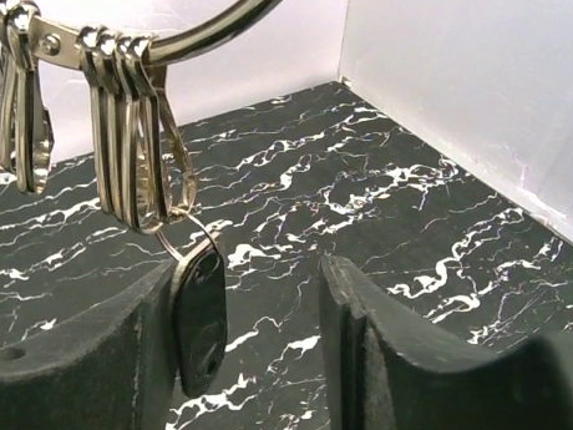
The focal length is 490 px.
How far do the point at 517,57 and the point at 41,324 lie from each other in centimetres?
61.1

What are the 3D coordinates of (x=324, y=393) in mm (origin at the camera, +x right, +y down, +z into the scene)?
(33, 154, 426)

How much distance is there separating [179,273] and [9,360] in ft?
0.20

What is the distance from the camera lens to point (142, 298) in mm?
103

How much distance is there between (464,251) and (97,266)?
1.328ft

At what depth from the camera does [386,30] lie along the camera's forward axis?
74.8cm

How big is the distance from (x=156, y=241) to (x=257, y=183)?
0.15 meters

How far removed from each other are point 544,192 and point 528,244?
9.0cm

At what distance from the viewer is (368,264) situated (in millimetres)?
539

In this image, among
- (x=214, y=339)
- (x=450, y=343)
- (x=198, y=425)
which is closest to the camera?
(x=450, y=343)

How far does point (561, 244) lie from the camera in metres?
0.59

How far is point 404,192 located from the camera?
635 mm

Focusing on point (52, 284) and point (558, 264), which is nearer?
point (52, 284)

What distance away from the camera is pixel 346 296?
4.24 inches

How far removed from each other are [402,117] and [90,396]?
0.74 m

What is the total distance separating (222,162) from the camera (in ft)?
2.13

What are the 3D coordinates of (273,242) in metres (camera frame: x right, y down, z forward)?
(-0.015, 0.031, 0.550)

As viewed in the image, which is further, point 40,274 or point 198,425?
point 40,274

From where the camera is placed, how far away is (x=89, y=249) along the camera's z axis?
520mm

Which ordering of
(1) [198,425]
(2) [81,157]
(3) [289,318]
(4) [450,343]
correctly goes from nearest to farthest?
1. (4) [450,343]
2. (1) [198,425]
3. (3) [289,318]
4. (2) [81,157]

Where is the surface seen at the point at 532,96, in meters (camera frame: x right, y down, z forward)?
(0.304, -0.146, 0.604)

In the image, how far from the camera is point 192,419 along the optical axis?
1.308ft

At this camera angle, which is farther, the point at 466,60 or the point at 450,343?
the point at 466,60
